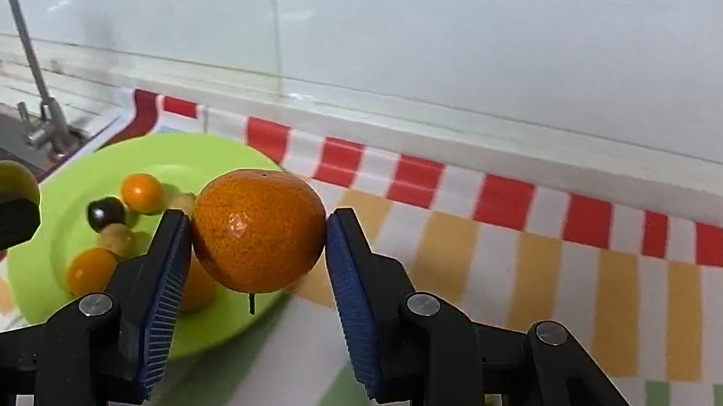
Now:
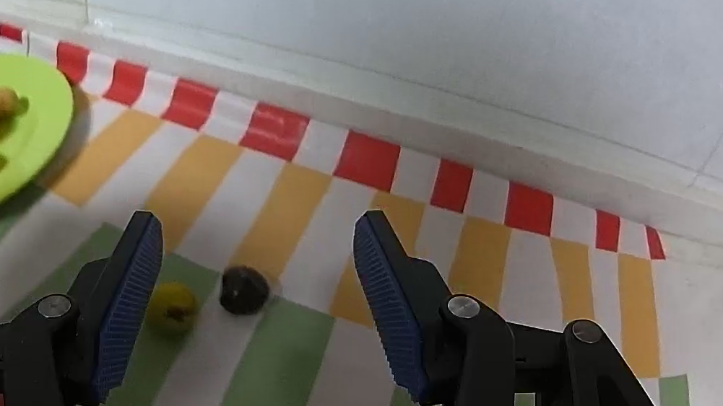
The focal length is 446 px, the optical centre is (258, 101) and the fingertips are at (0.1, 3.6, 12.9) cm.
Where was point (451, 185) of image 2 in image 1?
[640, 230]
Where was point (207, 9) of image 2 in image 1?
[427, 80]
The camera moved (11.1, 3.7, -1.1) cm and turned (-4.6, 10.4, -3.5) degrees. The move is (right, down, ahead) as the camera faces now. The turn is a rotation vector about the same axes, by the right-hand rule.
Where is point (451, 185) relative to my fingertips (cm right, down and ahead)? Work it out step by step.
Match in image 1: (640, 230)
Lens distortion: too large to triangulate
Depth ≈ 29.7 cm
Right of the camera ≈ 13.9 cm
Down from the camera ≈ 6.1 cm
Offset = (right, down, depth) - fingertips = (13.9, 6.1, 29.7) - (0.1, 3.6, 12.9) = (13.8, 2.5, 16.8) cm
Between the fingers? no
